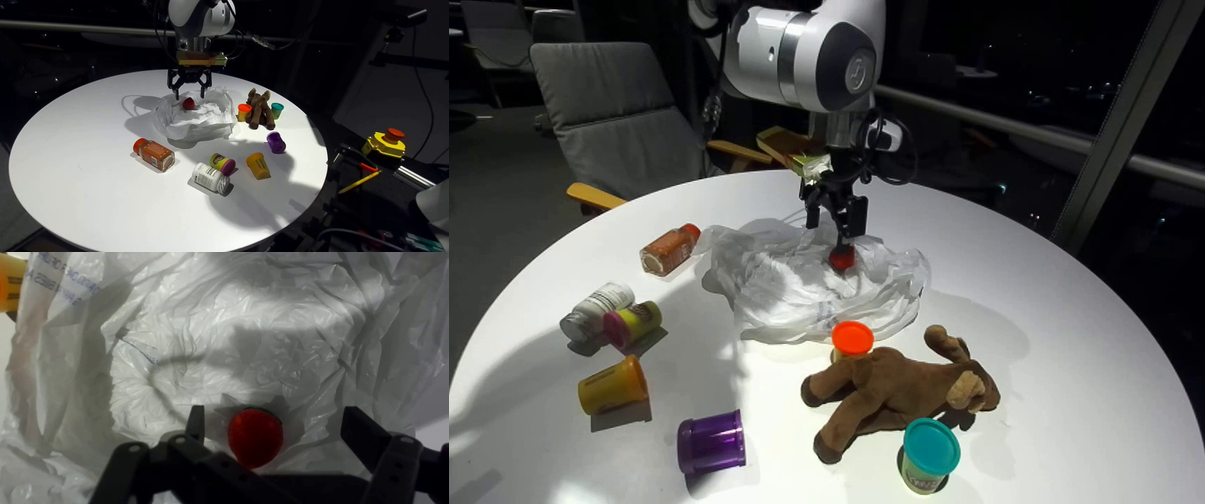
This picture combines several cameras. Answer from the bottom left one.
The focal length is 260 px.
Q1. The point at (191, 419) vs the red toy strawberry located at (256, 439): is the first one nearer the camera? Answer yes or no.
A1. Yes.

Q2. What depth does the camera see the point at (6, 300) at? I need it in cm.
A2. 16 centimeters.

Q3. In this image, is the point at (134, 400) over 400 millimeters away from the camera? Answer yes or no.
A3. No.

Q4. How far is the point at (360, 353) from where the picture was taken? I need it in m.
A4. 0.21 meters.

